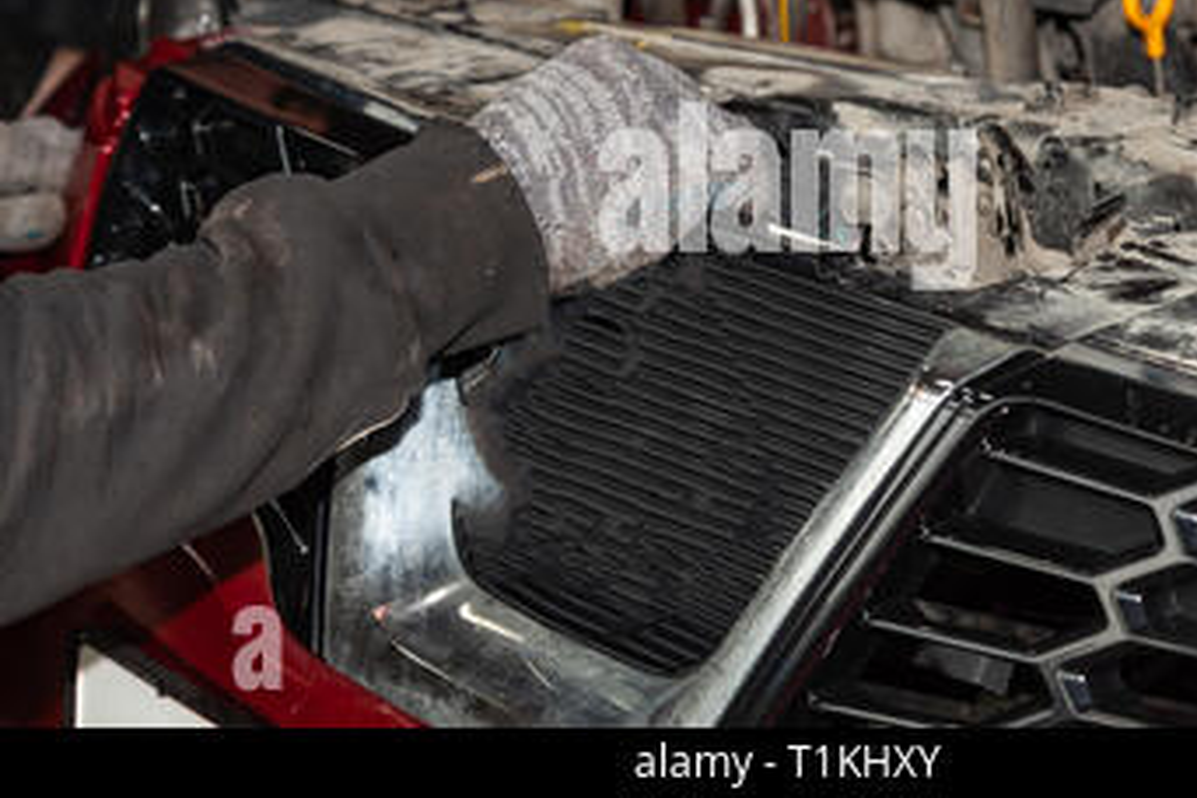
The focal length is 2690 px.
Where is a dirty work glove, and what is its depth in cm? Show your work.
Location: (582, 152)
Edges: (596, 285), (607, 40)
Size in pixels = sqrt((607 - 596)^2 + (285 - 40)^2) = 245 px
True size ≈ 11.5 cm
Depth = focal length * true size / size in pixels = 2690 * 11.5 / 245 = 126.3 cm
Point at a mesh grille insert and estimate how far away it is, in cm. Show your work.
Location: (680, 449)
Edges: (502, 596), (862, 295)
Size in pixels = sqrt((862 - 502)^2 + (596 - 295)^2) = 469 px
True size ≈ 21.6 cm
Depth = focal length * true size / size in pixels = 2690 * 21.6 / 469 = 123.9 cm
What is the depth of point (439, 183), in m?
1.226
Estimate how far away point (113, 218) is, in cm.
149.6
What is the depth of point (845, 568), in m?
1.157
